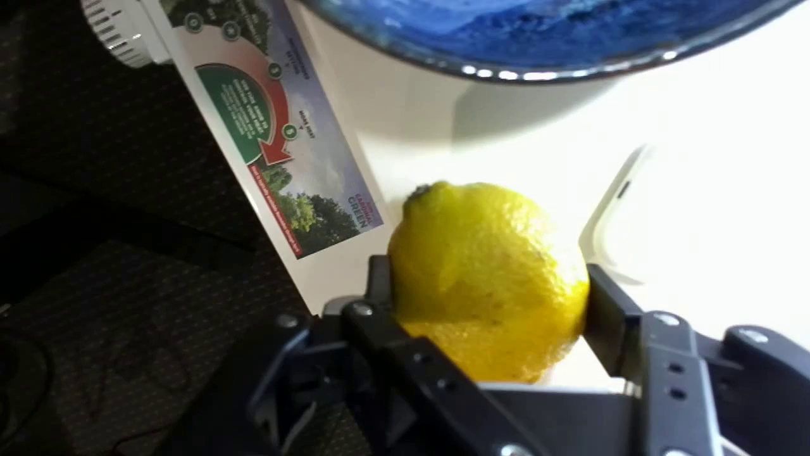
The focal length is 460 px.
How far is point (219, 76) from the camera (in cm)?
32.0
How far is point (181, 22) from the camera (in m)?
0.308
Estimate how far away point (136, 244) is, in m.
0.982
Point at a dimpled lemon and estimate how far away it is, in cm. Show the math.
Position in the image: (490, 259)
Edges: (402, 217), (575, 342)
Size in pixels = √((575 - 402)² + (342 - 217)²) = 213 px
Physical size ≈ 6.7 cm
Depth = focal length × physical size / size in pixels = 460 × 6.7 / 213 = 14.5 cm
